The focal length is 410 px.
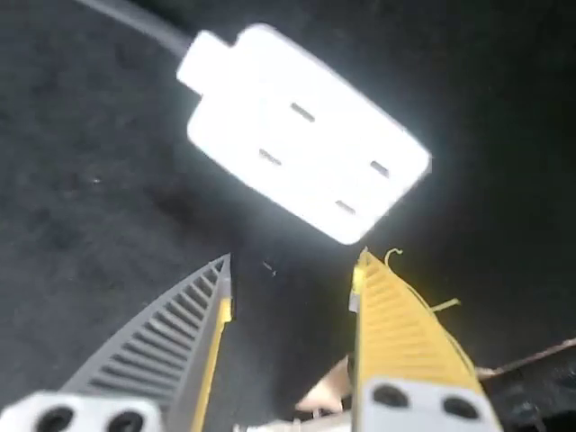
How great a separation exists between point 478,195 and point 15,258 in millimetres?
142

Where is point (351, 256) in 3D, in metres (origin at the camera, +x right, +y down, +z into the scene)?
(0.024, 0.015, 0.132)

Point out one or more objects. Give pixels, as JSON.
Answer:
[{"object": "corded socket block", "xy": [305, 135]}]

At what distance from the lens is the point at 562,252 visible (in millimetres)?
135

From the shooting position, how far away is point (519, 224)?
0.421 feet

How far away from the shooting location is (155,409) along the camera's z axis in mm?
69

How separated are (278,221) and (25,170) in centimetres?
7.2

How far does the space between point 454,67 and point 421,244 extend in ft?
0.178

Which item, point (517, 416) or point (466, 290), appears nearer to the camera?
point (466, 290)

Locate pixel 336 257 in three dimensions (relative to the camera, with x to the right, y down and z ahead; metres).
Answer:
(0.019, 0.016, 0.132)

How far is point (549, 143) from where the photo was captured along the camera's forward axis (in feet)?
0.378

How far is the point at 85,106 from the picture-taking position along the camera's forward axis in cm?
10.5

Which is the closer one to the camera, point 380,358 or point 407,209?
point 380,358

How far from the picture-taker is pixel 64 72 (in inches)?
3.95

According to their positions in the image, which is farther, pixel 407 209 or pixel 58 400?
pixel 407 209

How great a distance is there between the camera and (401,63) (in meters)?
0.103

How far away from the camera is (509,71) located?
105mm

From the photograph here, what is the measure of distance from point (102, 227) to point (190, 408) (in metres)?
0.064
